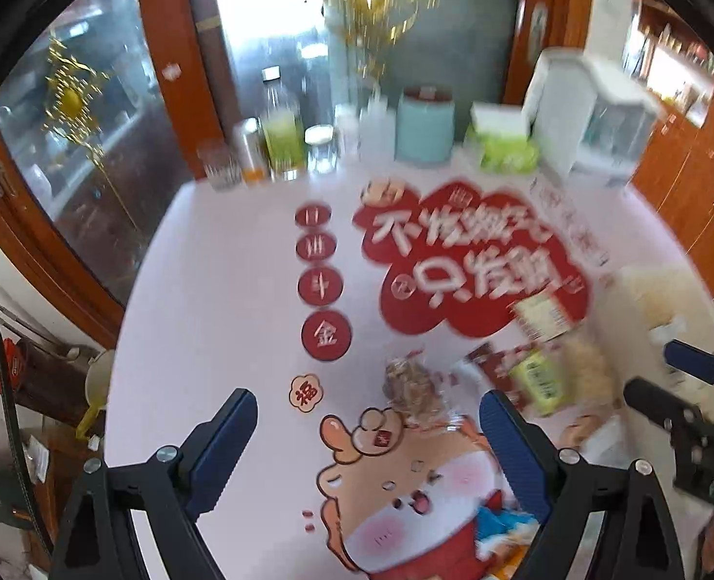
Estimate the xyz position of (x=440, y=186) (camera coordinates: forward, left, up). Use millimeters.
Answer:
(468, -138, 176)

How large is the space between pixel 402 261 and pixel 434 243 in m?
0.057

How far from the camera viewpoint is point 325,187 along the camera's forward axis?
475 mm

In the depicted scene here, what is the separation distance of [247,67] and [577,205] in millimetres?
666

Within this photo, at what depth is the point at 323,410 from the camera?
26.8 cm

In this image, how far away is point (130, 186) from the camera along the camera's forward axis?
47.39 inches

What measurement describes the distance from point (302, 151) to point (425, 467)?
498 mm

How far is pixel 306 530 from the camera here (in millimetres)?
198

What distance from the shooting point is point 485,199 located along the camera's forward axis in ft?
1.471

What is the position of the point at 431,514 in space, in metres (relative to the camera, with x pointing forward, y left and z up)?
(0.202, -0.065, -0.196)

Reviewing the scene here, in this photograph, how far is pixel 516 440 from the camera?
7.3cm

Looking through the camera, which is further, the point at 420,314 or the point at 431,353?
the point at 420,314

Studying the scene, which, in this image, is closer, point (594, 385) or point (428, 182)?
point (594, 385)

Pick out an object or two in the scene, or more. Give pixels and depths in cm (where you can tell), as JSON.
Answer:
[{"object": "tissue pack", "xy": [503, 142], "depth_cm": 45.8}, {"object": "white appliance", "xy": [596, 113]}, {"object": "pink table", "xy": [211, 322], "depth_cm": 33.2}, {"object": "mint canister", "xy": [425, 128], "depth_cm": 44.8}]

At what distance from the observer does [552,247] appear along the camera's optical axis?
1.252 ft

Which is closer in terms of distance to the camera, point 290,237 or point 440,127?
point 290,237

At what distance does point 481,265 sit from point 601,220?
1.109ft

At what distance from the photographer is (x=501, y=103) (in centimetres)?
51.2
